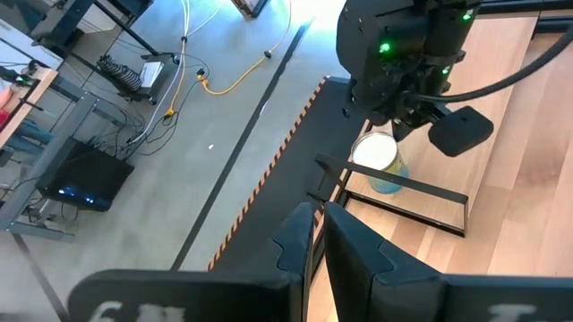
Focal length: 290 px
**How far do I need to slide sideways to line up with the can? Reply in plain English.**
Compared with the fingertips, the can sits off to the side by 0.115 m to the right.

**Report the distance the can lies ahead of the fingertips along the gripper's heading. Reply in plain English.**
The remaining forward travel before the fingers are even with the can is 0.312 m.

